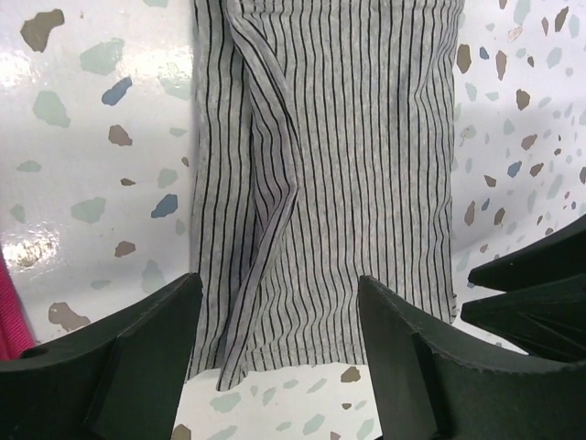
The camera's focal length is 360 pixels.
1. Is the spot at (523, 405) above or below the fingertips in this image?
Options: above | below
below
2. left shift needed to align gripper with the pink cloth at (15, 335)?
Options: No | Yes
Yes
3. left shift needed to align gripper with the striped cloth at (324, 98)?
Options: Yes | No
No
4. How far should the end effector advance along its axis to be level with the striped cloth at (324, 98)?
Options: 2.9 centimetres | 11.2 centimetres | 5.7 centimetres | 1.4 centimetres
11.2 centimetres
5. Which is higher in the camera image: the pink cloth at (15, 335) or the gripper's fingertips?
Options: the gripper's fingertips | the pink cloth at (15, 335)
the gripper's fingertips
